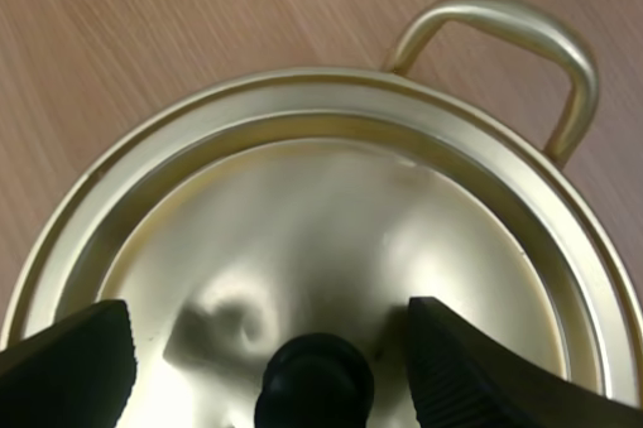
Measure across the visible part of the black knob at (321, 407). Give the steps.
Actual size ~ 2.5 cm
Edges: (261, 392), (366, 419)
Apparent size = sqrt((366 - 261)**2 + (419 - 392)**2) = 108 px
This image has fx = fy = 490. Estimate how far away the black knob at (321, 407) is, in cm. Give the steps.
Distance = focal length * actual size / apparent size = 490 * 2.5 / 108 = 11.3 cm
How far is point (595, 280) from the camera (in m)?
0.122
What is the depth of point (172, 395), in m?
0.137
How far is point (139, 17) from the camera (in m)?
0.228
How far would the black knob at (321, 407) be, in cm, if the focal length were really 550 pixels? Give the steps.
Distance = focal length * actual size / apparent size = 550 * 2.5 / 108 = 12.7 cm
